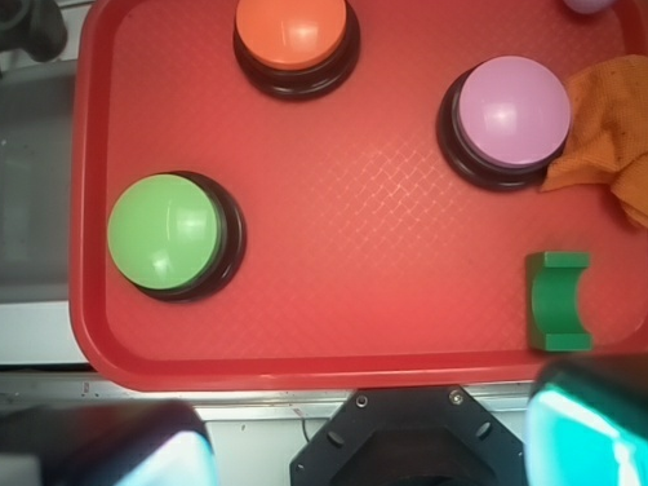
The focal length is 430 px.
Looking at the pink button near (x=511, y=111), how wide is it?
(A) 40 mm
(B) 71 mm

(B)

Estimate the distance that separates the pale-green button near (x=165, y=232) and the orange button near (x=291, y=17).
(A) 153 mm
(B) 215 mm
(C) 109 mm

(A)

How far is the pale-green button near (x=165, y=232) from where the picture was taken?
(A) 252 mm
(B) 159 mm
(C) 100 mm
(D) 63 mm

(A)

